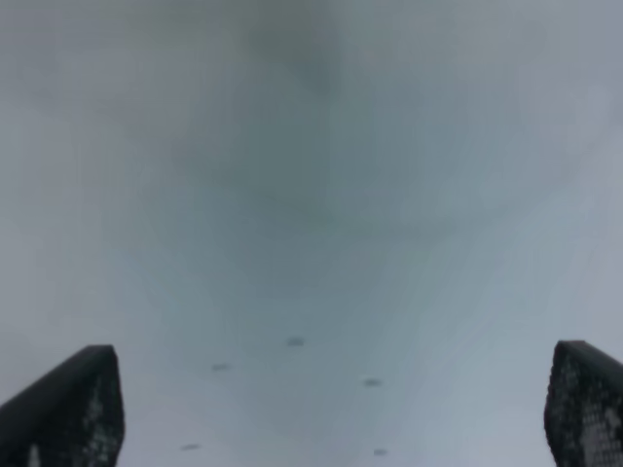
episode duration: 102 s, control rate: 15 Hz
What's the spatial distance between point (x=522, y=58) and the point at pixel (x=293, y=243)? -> 106 mm
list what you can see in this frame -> pale blurry surface, small dark spots, two dark gripper tips
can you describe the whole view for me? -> It's a blurry shot of a pale grey-blue surface, with a darker patch near the top and a faint curved line across it. A few small dark spots are scattered over the lower part. Dark, textured gripper tips poke in at both lower corners.
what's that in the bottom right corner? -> a dark, textured gripper fingertip
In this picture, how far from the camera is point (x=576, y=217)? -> 223 mm
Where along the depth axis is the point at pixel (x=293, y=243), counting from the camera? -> 223 mm
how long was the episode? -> 102 s
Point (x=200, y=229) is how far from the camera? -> 221 mm
